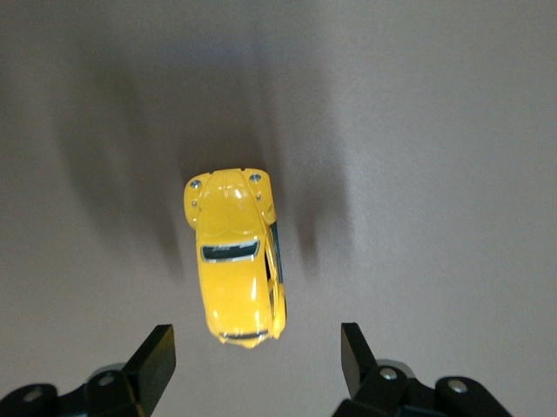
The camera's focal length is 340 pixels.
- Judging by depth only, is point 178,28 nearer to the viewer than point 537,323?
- yes
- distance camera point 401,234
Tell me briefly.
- It's 19.5 centimetres away.
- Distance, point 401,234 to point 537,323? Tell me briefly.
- Close to 10.7 centimetres.
